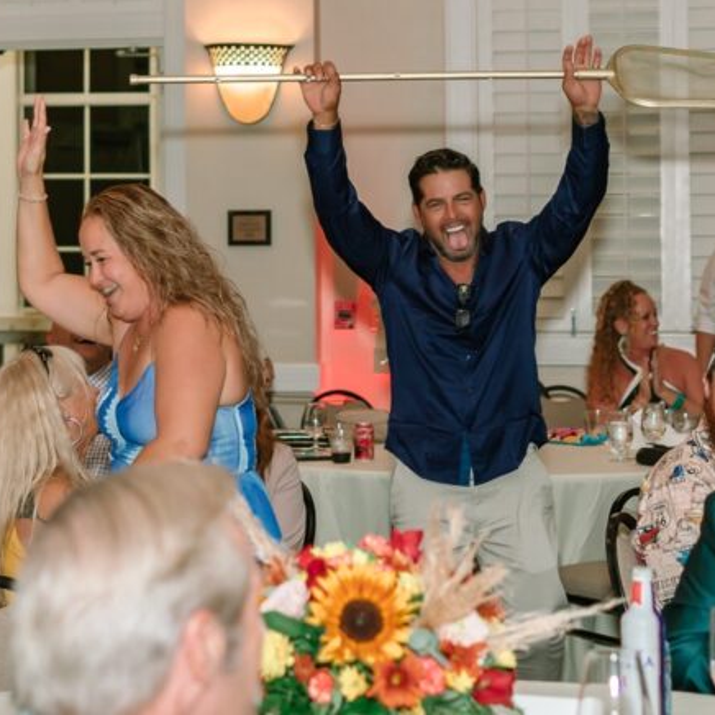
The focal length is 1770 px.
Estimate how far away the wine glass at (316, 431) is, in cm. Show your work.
Edges: (313, 402), (316, 452)
Actual size ≈ 19.6 cm
Size in the image = √((316 - 313)² + (452 - 402)²) = 50 px
Distance from the camera = focal length × actual size / size in the image = 1770 × 19.6 / 50 = 693.8 cm
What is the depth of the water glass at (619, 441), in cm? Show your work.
Edges: (619, 417), (621, 460)
Actual size ≈ 15.5 cm
Size in the image = √((621 - 619)² + (460 - 417)²) = 43 px
Distance from the camera = focal length × actual size / size in the image = 1770 × 15.5 / 43 = 638.0 cm
